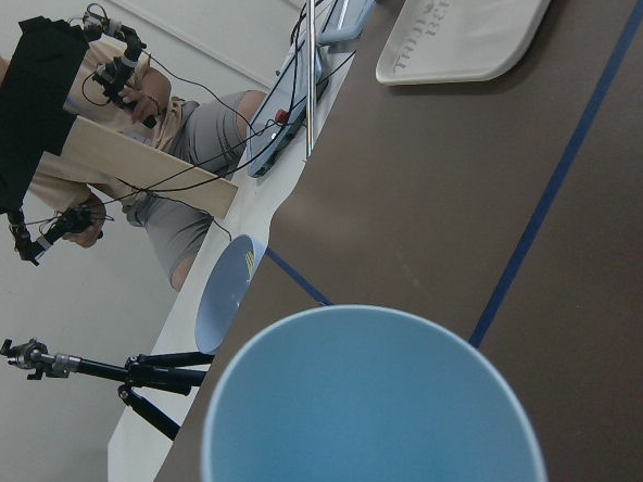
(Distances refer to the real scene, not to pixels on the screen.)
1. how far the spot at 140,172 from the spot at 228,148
0.321 metres.
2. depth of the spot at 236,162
1.458 metres.
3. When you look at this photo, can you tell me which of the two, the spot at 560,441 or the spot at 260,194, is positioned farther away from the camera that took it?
The spot at 260,194.
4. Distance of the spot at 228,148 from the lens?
1.428 metres.
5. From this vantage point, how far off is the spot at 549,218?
0.321 metres.
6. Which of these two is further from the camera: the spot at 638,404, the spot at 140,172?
The spot at 140,172.
